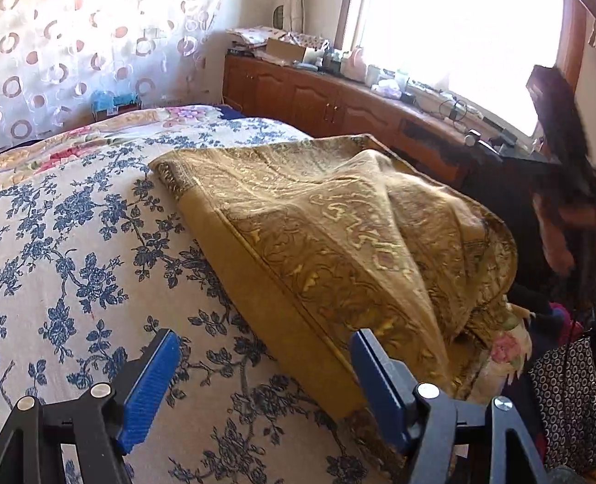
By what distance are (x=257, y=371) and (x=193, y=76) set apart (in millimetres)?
2143

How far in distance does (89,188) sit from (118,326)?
17.6 centimetres

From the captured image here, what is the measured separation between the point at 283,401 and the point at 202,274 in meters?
0.104

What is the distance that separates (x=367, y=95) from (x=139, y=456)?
1471 millimetres

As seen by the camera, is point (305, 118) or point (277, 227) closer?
point (277, 227)

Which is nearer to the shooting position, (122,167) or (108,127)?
(122,167)

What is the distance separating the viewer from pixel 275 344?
15.5 centimetres

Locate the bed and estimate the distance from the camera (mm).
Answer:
(55,275), 154 mm

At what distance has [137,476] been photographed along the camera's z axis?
0.087 meters

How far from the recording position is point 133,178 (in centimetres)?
26.2

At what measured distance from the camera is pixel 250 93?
5.833 ft

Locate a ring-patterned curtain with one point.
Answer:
(55, 60)

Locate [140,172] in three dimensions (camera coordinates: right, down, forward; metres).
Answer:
(-0.171, -0.080, 0.272)

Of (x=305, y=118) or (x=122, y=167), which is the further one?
(x=305, y=118)

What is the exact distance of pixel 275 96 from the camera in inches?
64.44

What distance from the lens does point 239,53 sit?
1.748 meters

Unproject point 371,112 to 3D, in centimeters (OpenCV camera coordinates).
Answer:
(37.0, -62.8, 125.4)

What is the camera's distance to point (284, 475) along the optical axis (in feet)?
0.359

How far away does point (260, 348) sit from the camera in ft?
0.537
